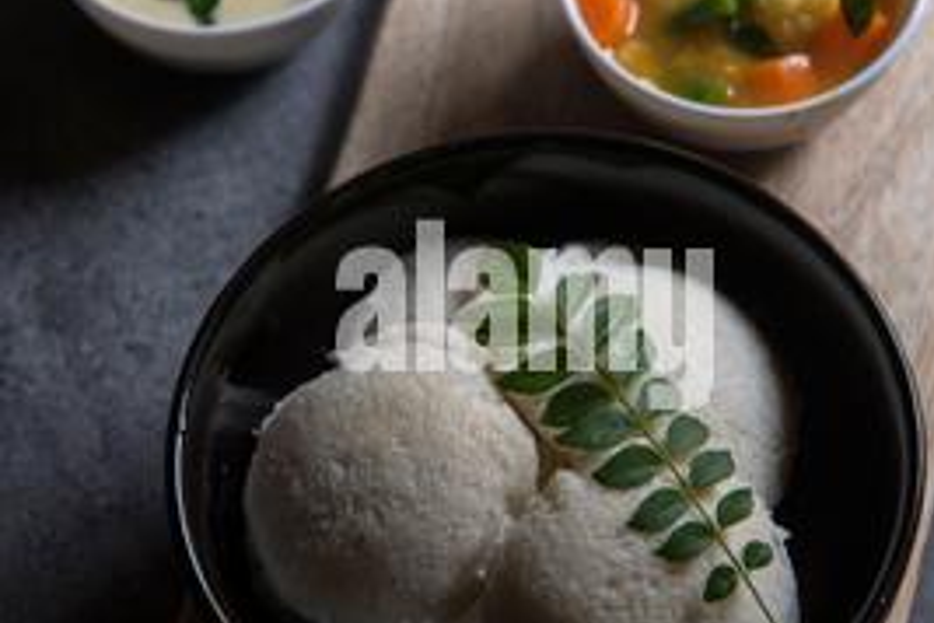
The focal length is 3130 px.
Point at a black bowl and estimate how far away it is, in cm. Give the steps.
Location: (540, 211)
Endpoints: (169, 435), (918, 407)
Size in pixels = √((918 - 169)² + (435 - 407)²) = 750 px
Real size ≈ 18.0 cm
Distance = focal length × real size / size in pixels = 3130 × 18.0 / 750 = 75.1 cm
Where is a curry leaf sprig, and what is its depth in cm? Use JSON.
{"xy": [627, 425], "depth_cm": 69.9}
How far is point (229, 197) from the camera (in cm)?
85.0
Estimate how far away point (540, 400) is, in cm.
71.5
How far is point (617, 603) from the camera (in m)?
0.69
